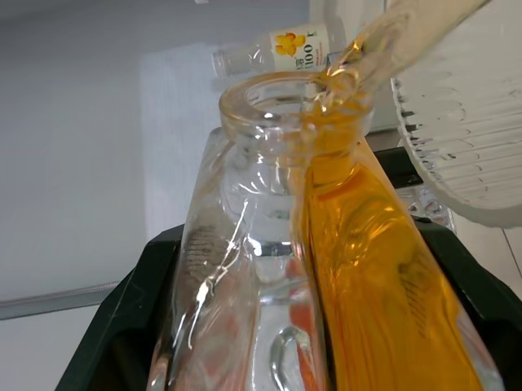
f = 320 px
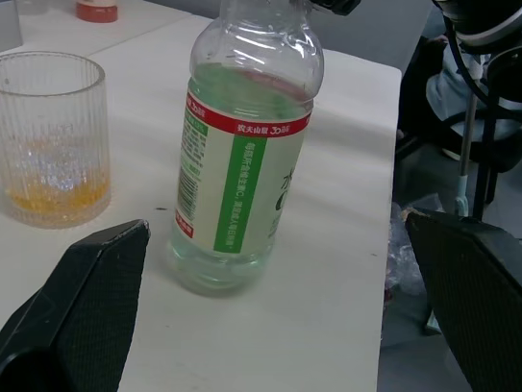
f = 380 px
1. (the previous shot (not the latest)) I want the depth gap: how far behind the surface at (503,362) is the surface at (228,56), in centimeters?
about 41.3 cm
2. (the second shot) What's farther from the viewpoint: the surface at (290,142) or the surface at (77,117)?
the surface at (77,117)
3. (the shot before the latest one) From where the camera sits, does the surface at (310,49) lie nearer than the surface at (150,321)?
nope
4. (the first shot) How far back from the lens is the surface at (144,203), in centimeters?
about 62.5 cm
